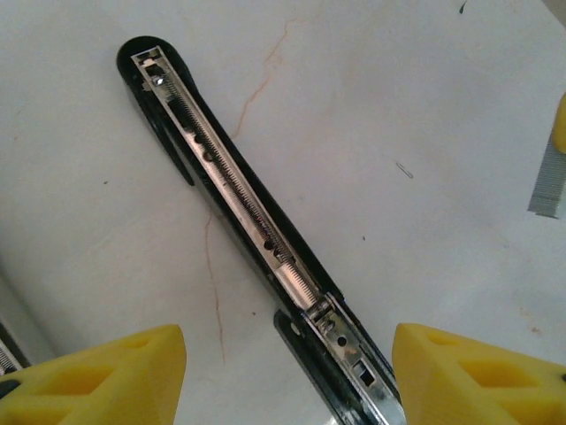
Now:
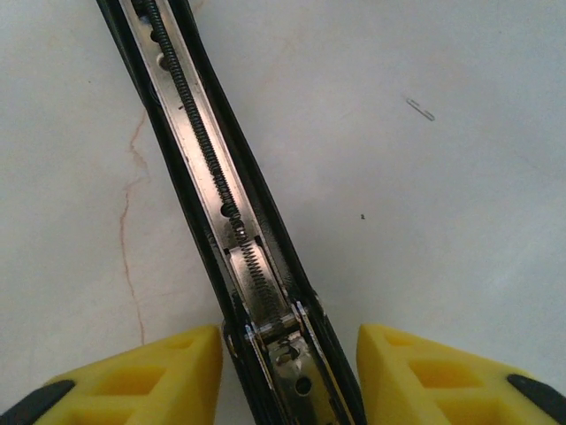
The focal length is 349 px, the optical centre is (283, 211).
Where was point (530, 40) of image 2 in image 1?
[475, 131]
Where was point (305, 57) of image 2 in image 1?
[332, 128]
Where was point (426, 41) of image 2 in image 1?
[410, 124]
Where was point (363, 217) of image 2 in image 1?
[364, 239]
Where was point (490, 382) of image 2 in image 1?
on the gripper
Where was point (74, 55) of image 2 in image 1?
hidden
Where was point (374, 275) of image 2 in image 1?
[369, 278]
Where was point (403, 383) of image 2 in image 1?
on the gripper
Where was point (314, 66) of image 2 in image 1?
[337, 135]
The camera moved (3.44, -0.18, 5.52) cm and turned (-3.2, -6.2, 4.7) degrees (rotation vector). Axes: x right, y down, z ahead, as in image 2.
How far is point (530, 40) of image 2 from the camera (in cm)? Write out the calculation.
Same point in image 1: (475, 131)
Lens distortion: small
With the camera's turn undone = (475, 131) rotated by (3.2, 6.2, -4.7) degrees = (522, 85)
Parallax in y = 85 - 40 = 45 px
Pixels from centre = 85 - 211 = -126 px
Depth = (focal length * move down - pixels from centre * move ahead) / parallax = (349 * (-0.18) - (-126) * 5.52) / 45 = (-62.82 - (-695.52)) / 45 = 632.7 / 45 = 14.1 cm
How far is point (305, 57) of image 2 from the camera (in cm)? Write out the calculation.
Same point in image 1: (332, 128)
Lens distortion: small
With the camera's turn undone = (332, 128) rotated by (3.2, 6.2, -4.7) degrees = (364, 100)
Parallax in x = 364 - 305 = 59 px
Pixels from centre = 364 - 283 = 81 px
Depth = (focal length * move right - pixels from centre * move ahead) / parallax = (349 * 3.44 - 81 * 5.52) / 59 = (1200.56 - 447.12) / 59 = 753.44 / 59 = 12.8 cm
